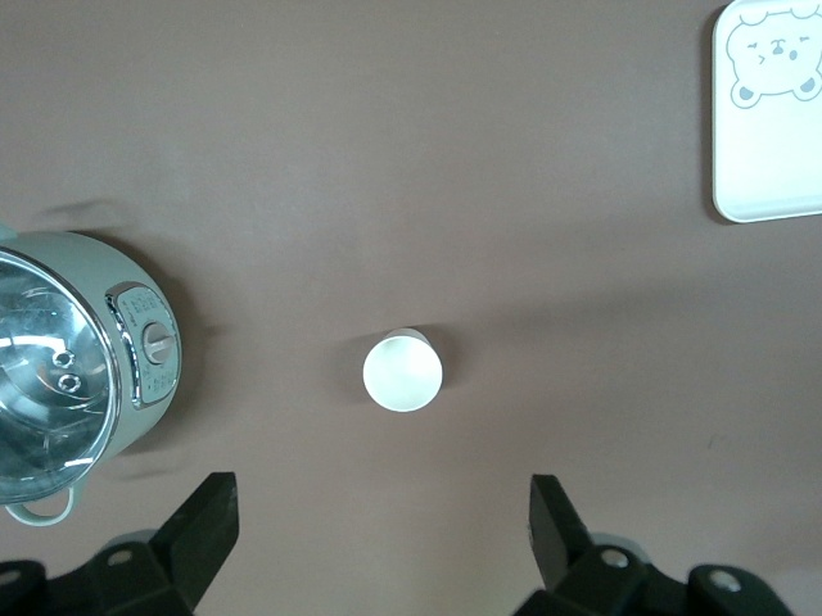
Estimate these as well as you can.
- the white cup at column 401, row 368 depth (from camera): 48.5cm
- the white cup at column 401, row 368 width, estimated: 7.9cm
